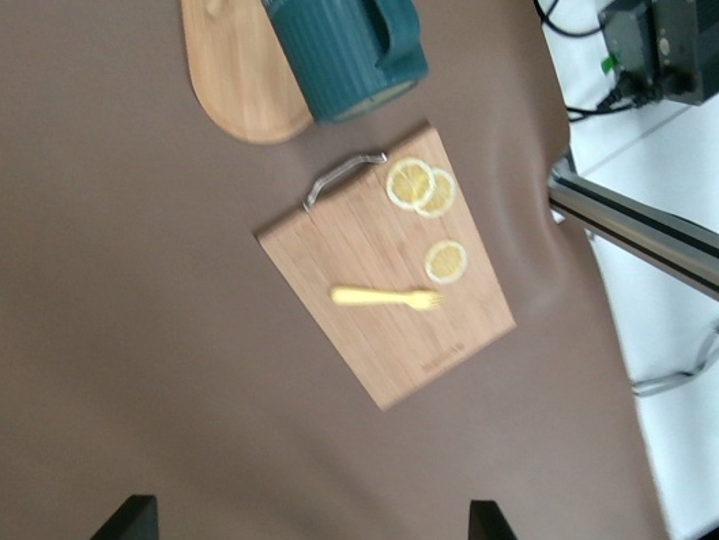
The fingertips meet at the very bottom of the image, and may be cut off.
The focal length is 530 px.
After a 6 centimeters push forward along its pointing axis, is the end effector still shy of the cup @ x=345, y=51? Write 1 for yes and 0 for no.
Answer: 1
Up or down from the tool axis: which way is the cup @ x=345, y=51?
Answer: up
